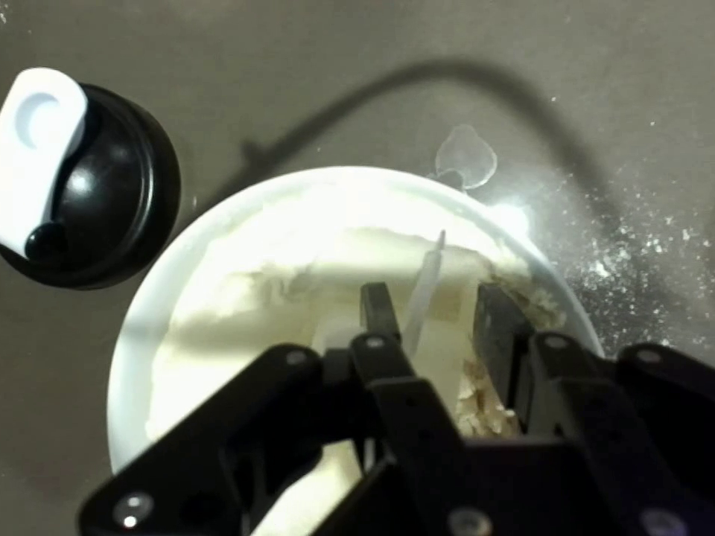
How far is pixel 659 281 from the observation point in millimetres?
220

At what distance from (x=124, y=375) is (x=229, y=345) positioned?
37mm

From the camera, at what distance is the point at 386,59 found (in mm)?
239

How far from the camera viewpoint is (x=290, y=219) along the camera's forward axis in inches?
7.16

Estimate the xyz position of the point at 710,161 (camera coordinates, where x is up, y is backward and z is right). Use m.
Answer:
(0.041, -0.217, 0.137)

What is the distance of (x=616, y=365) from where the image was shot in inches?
5.08

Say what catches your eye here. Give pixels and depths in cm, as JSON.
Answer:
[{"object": "powder", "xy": [252, 294], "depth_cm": 18.9}, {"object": "thin pale handle", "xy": [425, 292], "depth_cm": 17.2}]

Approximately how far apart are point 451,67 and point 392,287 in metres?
0.111

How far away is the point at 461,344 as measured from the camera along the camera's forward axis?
0.175 metres

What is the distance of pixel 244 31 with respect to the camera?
25.0cm

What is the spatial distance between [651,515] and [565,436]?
0.025 meters

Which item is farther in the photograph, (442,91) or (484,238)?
(442,91)

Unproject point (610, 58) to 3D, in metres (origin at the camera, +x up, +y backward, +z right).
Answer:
(0.085, -0.224, 0.102)

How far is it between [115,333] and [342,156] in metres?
0.139

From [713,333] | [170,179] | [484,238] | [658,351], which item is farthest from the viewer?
[170,179]

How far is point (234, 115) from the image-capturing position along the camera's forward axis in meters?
0.251

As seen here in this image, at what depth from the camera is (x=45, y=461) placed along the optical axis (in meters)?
0.267

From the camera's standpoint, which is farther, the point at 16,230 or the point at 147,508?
the point at 16,230
